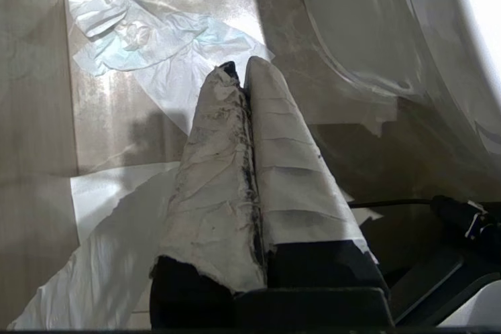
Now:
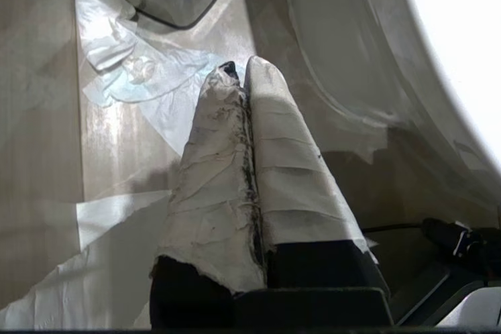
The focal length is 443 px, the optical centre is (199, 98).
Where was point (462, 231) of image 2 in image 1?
[476, 212]
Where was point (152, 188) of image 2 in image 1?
[150, 160]
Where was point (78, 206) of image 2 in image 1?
[73, 181]
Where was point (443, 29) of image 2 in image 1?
[498, 21]
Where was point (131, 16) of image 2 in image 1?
out of view
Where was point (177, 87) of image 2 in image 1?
[174, 54]
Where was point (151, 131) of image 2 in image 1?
[148, 100]
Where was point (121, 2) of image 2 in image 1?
out of view
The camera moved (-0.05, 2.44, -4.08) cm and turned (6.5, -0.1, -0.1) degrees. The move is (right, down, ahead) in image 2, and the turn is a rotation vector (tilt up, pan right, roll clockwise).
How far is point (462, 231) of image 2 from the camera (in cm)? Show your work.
Same point in image 1: (476, 212)
Lens distortion: small
Without the rotation = (476, 212) rotated by (-6.5, 0.1, 0.1) degrees = (487, 268)
Shift in y = 268 - 231 = 37 px
Pixels from centre = 268 - 98 = 170 px
Depth = (focal length × move down - pixels from centre × move ahead) / shift = (443 × 2.44 - 170 × (-4.08)) / 37 = (1080.92 - (-693.6)) / 37 = 1774.52 / 37 = 48.0 cm
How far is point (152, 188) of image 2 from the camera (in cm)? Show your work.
Same point in image 1: (150, 160)
Lens distortion: small
Without the rotation = (150, 160) rotated by (-6.5, 0.1, 0.1) degrees = (150, 212)
Shift in y = 212 - 188 = 24 px
Pixels from centre = 212 - 98 = 114 px
Depth = (focal length × move down - pixels from centre × move ahead) / shift = (443 × 2.44 - 114 × (-4.08)) / 24 = (1080.92 - (-465.12)) / 24 = 1546.04 / 24 = 64.4 cm
